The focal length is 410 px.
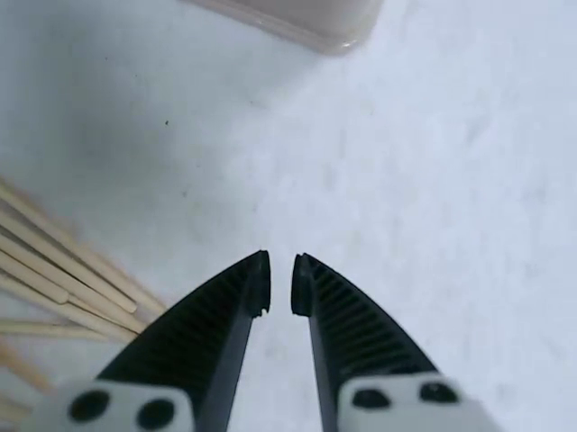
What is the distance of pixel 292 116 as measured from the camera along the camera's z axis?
0.580 ft

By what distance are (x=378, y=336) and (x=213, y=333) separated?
0.039 m

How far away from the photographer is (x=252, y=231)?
0.585ft

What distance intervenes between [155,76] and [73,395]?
13.8cm

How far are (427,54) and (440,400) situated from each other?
14.7cm

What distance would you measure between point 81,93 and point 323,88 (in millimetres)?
104

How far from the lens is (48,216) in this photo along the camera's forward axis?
178 millimetres

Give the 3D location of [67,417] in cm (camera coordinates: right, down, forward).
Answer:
(-3.7, 3.5, 7.0)

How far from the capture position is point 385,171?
17.8 centimetres

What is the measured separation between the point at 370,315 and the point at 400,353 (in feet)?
0.049

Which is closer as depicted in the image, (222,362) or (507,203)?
(222,362)

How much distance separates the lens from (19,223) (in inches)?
6.95

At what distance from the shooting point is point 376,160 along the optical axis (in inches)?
6.99

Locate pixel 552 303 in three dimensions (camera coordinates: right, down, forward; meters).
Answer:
(0.117, 0.041, 0.179)

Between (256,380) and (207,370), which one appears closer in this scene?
(207,370)

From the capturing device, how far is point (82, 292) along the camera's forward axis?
0.178 meters

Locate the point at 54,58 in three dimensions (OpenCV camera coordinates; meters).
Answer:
(-0.099, -0.065, 0.177)

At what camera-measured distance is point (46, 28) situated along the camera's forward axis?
177mm

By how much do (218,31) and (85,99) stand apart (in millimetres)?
64

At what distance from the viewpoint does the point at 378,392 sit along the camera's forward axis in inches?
3.05
